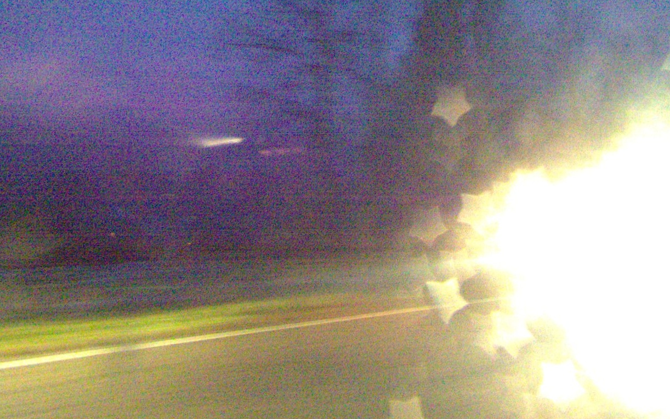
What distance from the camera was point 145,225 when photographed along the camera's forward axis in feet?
52.8

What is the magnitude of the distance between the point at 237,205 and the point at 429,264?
9758 mm

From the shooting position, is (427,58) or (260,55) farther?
(260,55)

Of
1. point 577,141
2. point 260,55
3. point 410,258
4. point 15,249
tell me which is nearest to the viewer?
point 410,258

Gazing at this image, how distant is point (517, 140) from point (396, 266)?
117 ft

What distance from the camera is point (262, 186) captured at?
19228mm

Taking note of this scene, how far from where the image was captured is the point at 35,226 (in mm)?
15660

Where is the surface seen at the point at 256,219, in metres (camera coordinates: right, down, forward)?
(-2.46, 0.30, 17.54)

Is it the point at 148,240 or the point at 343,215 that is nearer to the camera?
the point at 148,240

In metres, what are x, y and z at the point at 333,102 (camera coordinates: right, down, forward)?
(-0.06, -3.83, 20.01)

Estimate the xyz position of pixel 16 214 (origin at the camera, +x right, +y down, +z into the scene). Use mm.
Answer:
(-8708, 112, 15756)

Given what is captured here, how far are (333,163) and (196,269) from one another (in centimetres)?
795

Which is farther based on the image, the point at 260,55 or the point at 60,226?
the point at 260,55

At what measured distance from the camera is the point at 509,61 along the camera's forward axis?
14.9 m

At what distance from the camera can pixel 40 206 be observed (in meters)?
15.7

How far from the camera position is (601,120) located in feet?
164

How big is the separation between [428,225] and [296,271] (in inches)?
381

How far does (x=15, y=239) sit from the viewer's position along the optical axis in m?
15.3

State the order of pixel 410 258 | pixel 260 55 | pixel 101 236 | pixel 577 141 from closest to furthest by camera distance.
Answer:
pixel 410 258 → pixel 101 236 → pixel 260 55 → pixel 577 141

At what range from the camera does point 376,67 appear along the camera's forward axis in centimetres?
1659

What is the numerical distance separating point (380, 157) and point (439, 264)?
6935mm

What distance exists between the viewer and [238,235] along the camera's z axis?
57.9ft

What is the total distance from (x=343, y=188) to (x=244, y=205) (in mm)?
3518
